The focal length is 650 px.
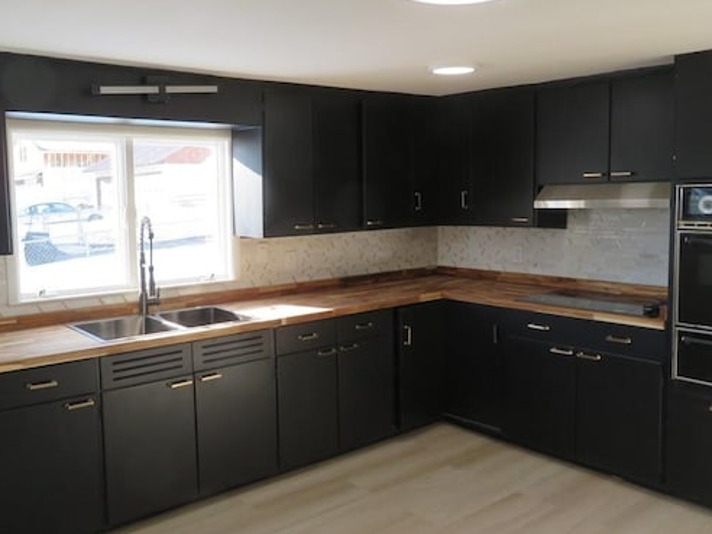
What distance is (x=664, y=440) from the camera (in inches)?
135

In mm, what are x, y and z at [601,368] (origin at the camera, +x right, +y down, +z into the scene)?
(1321, 546, 3627)

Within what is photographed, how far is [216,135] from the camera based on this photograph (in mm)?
3960

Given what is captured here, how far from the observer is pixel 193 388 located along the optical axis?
10.6ft

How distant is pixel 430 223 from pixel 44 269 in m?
2.56

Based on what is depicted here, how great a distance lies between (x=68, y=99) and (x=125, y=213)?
79cm

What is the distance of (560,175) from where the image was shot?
4.00 m

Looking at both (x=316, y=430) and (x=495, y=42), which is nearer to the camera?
(x=495, y=42)

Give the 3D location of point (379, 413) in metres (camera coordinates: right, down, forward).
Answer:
(0.14, 0.90, 4.09)

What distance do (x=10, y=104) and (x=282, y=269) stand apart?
6.42 feet

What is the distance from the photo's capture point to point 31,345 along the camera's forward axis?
2902 millimetres

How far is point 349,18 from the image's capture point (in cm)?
238

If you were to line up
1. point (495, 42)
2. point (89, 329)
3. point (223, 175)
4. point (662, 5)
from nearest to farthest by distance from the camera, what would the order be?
point (662, 5)
point (495, 42)
point (89, 329)
point (223, 175)

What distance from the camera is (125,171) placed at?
3622 mm

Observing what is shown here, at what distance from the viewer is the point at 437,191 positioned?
4.71m

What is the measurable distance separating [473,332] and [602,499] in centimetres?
121

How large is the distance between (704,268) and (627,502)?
123 centimetres

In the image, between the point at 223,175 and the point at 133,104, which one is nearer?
the point at 133,104

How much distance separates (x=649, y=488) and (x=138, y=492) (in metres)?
2.60

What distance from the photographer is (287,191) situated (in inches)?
155

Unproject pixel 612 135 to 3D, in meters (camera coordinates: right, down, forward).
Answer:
(1.44, -0.74, 3.73)

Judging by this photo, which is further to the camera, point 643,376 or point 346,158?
point 346,158

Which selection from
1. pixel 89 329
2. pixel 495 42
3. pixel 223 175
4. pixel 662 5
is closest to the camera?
pixel 662 5
